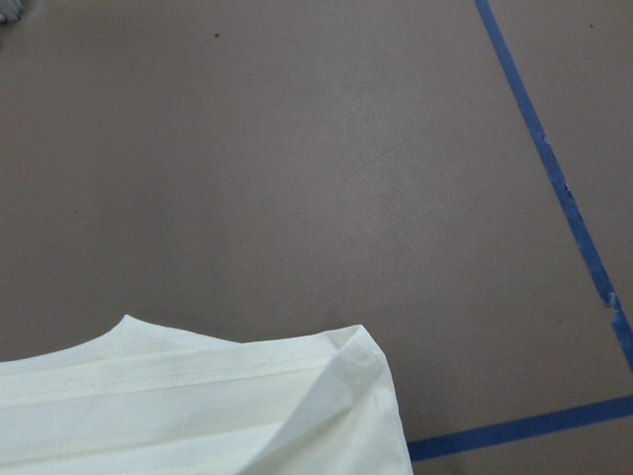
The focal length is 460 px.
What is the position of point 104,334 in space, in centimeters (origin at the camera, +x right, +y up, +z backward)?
(-13.0, -6.0, -27.8)

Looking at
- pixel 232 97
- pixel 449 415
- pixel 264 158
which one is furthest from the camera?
pixel 232 97

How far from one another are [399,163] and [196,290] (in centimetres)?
16.0

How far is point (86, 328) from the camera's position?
0.28 m

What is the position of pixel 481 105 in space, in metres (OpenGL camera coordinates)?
(0.118, 0.095, -0.331)

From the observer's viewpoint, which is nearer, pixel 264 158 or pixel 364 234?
pixel 364 234

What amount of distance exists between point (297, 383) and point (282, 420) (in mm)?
21

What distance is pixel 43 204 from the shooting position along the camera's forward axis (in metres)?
0.32

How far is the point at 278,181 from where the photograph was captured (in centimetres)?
31.4

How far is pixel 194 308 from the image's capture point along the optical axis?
0.28 m

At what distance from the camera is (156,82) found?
0.35 metres

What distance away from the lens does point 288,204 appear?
1.009ft

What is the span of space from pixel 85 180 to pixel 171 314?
120 mm

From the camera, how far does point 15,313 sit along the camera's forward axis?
28.7 centimetres

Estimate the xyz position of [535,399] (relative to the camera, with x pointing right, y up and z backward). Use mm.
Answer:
(122, -91, -256)

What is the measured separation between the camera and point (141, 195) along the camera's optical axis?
0.31 m

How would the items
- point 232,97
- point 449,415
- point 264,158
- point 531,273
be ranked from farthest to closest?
point 232,97 → point 264,158 → point 531,273 → point 449,415

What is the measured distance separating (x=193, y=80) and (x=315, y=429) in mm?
264

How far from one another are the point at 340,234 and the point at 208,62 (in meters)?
0.18

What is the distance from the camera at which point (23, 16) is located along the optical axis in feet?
1.25

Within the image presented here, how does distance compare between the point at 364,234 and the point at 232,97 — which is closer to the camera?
the point at 364,234

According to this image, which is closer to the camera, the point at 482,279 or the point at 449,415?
the point at 449,415

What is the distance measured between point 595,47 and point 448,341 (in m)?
0.26
